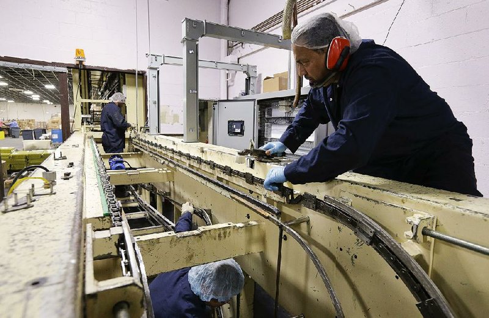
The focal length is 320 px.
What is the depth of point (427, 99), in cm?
223.6
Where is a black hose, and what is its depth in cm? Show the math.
Pixel: (27, 170)
Edges: (11, 181), (43, 166)
Size in pixels = sqrt((43 - 11)**2 + (181 - 166)**2) = 35 px
Actual size ~ 25.0 cm
Distance = focal length * actual size / size in pixels = 320 * 25.0 / 35 = 228.6 cm
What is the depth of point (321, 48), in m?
2.302
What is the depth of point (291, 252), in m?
2.703
